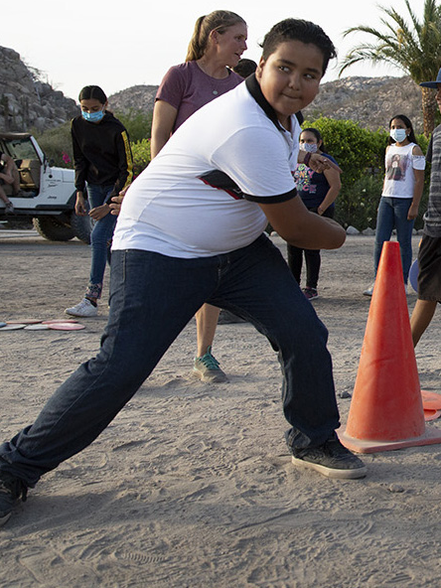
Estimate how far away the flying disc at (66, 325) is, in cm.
689.1
